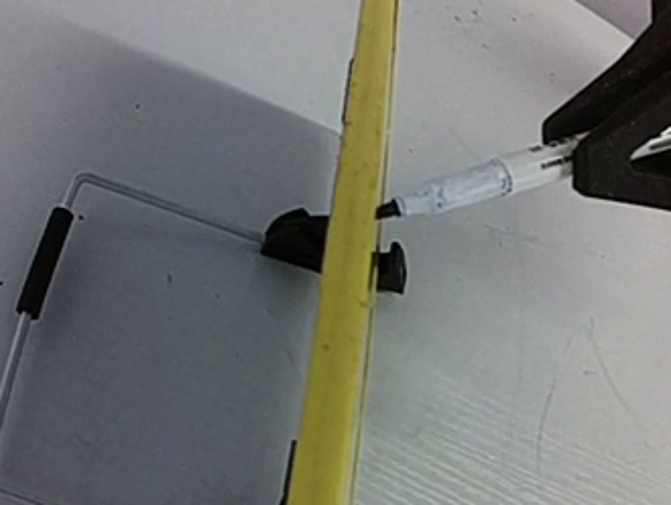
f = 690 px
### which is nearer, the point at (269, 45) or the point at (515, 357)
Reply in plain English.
The point at (515, 357) is in front.

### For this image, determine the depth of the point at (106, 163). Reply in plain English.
Depth: 34.9 centimetres.

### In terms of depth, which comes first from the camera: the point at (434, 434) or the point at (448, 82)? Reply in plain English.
The point at (434, 434) is nearer.

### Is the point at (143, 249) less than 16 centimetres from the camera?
no

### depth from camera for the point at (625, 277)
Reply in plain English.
It's about 44.1 centimetres away.

